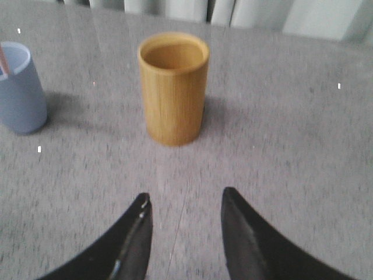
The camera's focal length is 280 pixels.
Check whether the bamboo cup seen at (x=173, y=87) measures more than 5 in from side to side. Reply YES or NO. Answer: NO
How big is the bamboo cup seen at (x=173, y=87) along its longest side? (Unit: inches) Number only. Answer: 5.6
